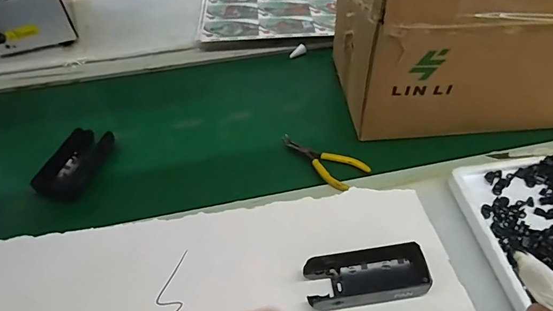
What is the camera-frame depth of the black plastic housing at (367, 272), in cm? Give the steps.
Edges: (307, 298), (431, 279)
Physical size parallel to the image plane ≈ 11.6 cm
Size in the image = √((431 − 307)² + (298 − 279)²) = 125 px
Focal length ≈ 380 px
Distance from the camera = focal length × physical size / size in the image = 380 × 11.6 / 125 = 35.3 cm
